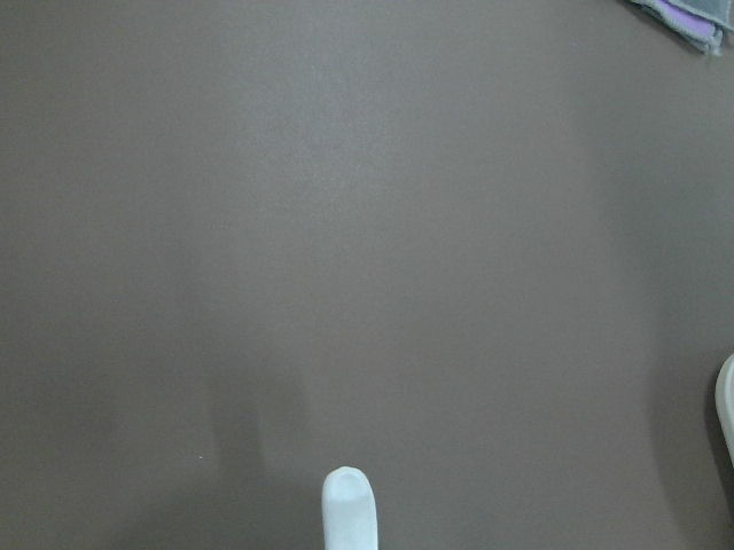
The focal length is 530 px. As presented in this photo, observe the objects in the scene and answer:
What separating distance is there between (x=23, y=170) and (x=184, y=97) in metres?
0.078

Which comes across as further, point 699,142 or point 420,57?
point 699,142

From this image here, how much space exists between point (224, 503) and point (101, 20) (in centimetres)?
23.1

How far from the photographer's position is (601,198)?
32.7 cm

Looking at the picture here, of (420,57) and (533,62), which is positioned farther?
(533,62)

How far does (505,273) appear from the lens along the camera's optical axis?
0.291 meters

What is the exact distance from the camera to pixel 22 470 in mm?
202

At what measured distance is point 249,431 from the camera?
0.756 feet

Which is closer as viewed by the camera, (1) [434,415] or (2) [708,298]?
(1) [434,415]

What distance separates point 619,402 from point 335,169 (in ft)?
0.657

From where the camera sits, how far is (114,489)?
209 millimetres

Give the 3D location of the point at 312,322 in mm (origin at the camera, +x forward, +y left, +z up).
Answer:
(251, 26, -21)

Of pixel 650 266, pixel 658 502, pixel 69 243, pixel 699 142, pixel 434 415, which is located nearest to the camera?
pixel 69 243

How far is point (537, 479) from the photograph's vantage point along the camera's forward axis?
0.267m

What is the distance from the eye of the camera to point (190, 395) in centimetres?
22.7

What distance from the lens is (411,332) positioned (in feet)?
0.871

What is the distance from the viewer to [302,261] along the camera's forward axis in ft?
0.844

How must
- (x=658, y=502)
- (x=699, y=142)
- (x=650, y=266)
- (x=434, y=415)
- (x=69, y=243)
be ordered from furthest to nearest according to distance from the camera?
(x=699, y=142)
(x=650, y=266)
(x=658, y=502)
(x=434, y=415)
(x=69, y=243)

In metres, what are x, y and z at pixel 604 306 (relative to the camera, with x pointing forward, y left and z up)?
(0.307, -0.137, -0.016)

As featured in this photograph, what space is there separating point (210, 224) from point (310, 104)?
0.085m

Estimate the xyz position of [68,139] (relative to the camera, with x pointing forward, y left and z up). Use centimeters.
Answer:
(23.8, 13.4, 6.2)

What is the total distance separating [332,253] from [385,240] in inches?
1.18

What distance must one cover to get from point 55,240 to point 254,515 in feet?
0.469
